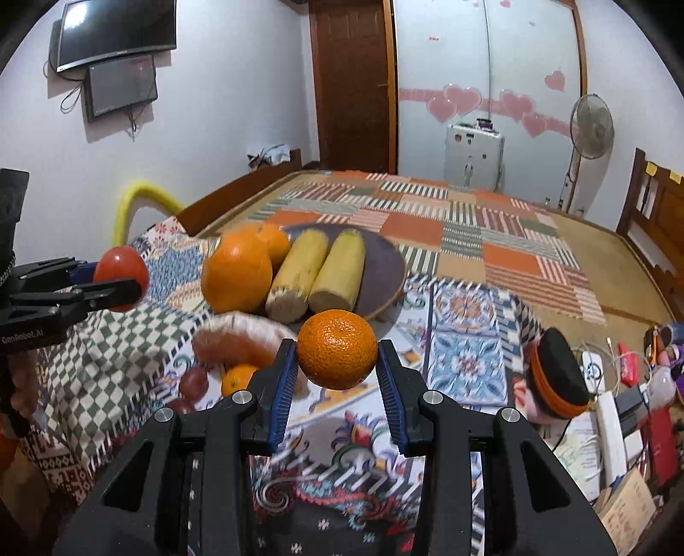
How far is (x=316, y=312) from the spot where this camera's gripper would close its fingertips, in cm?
8.4

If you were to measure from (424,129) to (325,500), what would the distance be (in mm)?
2138

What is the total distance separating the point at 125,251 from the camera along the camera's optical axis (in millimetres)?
148

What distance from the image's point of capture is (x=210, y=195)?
853 millimetres

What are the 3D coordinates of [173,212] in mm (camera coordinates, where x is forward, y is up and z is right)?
(1305, 419, -941)

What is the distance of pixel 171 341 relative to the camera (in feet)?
0.715

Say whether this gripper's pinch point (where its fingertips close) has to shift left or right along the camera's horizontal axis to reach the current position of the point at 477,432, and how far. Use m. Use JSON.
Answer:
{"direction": "right", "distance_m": 0.043}

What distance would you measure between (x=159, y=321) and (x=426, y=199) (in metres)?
0.977

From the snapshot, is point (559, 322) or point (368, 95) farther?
point (368, 95)

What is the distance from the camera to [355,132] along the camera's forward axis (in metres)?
2.419

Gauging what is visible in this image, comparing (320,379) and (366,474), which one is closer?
(320,379)

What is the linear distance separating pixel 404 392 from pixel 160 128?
1.635 m

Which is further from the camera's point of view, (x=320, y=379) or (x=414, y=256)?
(x=414, y=256)

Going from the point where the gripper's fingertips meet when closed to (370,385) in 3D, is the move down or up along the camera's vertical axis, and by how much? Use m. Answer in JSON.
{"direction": "down", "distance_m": 0.036}

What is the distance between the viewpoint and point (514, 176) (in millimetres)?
1546

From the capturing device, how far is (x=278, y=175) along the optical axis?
1224 millimetres

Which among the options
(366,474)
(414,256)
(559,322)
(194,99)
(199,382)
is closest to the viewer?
(366,474)

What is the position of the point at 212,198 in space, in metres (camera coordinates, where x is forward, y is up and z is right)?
(0.863, 0.316, -0.445)

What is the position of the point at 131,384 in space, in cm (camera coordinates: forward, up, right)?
(17.2, -8.9, -18.0)

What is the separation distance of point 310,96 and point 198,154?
1.649 meters

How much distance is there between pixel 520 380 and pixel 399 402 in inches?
6.09

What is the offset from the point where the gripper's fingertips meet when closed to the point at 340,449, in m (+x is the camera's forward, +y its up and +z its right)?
(0.013, -0.066, 0.003)

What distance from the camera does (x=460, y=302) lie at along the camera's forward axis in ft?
0.785

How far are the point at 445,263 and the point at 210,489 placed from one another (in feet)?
2.154

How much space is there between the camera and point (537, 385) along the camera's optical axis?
273 millimetres

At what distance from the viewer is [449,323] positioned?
0.720 feet

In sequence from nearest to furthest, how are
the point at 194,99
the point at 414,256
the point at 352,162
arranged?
the point at 414,256 < the point at 194,99 < the point at 352,162
